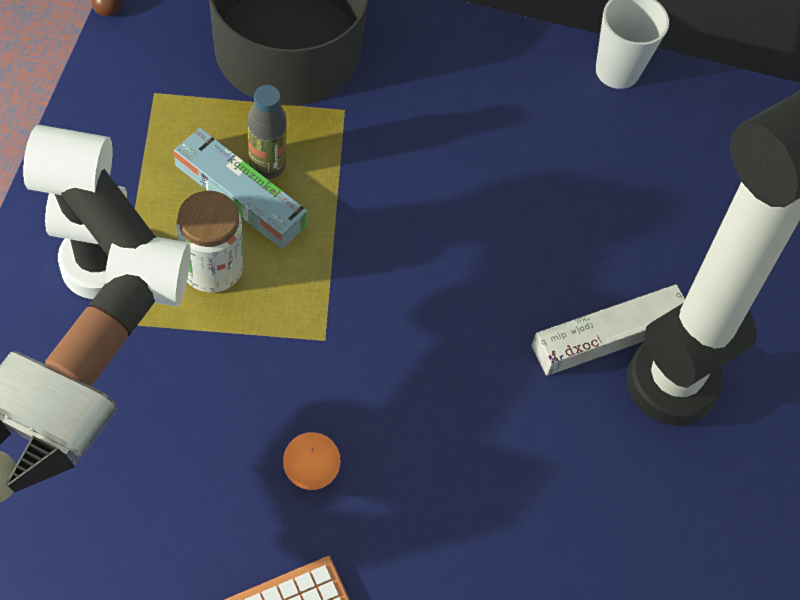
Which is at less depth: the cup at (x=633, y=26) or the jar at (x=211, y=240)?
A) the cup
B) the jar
B
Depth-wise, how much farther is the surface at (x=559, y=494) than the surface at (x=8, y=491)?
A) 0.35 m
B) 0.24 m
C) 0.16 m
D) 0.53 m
B
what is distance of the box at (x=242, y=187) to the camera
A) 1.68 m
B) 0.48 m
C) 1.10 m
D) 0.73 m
A
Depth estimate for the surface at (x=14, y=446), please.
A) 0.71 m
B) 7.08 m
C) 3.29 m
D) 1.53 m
D
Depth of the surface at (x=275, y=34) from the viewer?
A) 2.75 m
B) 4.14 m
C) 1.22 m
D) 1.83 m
D
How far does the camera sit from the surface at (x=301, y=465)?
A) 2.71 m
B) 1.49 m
B
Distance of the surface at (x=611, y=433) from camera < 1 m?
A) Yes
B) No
B
